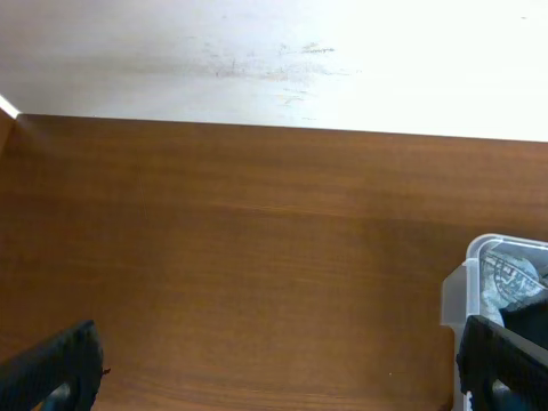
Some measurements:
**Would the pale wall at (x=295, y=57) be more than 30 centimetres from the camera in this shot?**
Yes.

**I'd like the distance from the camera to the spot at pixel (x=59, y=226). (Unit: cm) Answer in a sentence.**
The z-distance from the camera to the spot at pixel (x=59, y=226) is 57.3 centimetres.

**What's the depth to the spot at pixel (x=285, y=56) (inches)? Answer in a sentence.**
Looking through the camera, the spot at pixel (x=285, y=56) is about 18.1 inches away.

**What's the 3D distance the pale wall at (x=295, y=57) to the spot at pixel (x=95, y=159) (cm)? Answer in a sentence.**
The Euclidean distance from the pale wall at (x=295, y=57) to the spot at pixel (x=95, y=159) measures 36.8 centimetres.

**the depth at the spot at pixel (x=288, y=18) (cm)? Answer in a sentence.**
The spot at pixel (x=288, y=18) sits 40.5 centimetres from the camera.

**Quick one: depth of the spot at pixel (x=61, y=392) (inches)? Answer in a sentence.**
The distance between the lens and the spot at pixel (x=61, y=392) is 3.2 inches.

